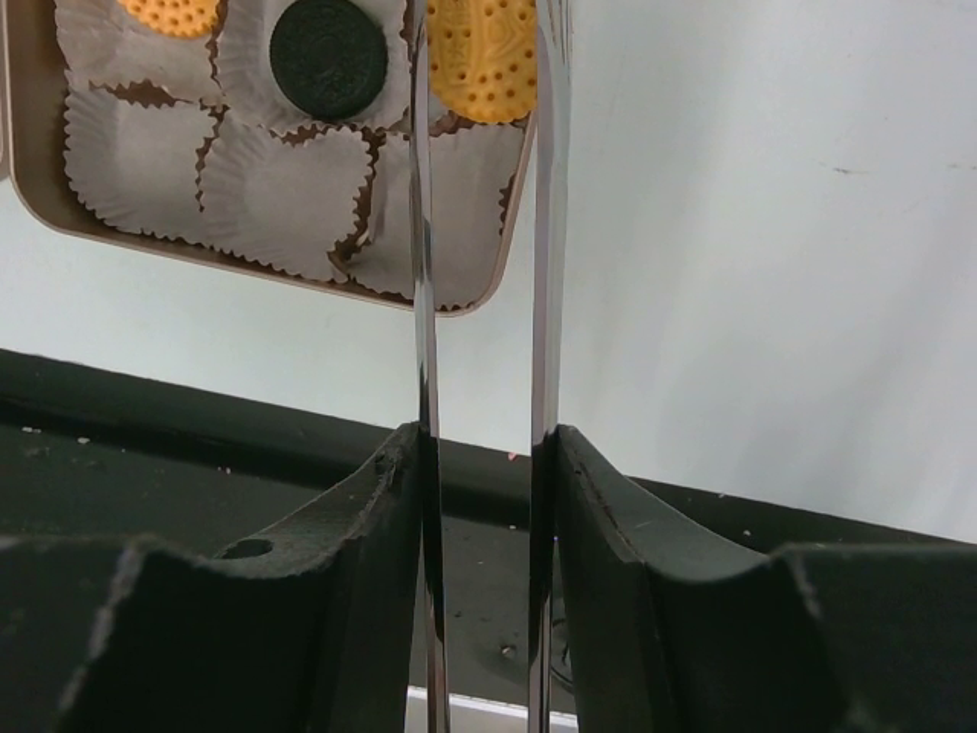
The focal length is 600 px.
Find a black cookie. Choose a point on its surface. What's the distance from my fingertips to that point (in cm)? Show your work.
Where the fingertips would meet: pixel (490, 438), depth ≈ 14.9 cm
Black cookie: pixel (328, 55), depth ≈ 23.6 cm
Ahead = object depth − fingertip depth = 23.6 − 14.9 = 8.7 cm
Right of the fingertips ≈ -6.5 cm
Down from the fingertips ≈ -14.2 cm
Distance = √(ahead² + right² + down²) = √(8.7² + (-6.5)² + (-14.2)²) = 17.9 cm
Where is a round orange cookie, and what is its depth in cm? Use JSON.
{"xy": [481, 61], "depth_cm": 13.4}
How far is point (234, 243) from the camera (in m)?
0.245
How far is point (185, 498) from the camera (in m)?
0.320
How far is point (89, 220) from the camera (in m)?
0.241
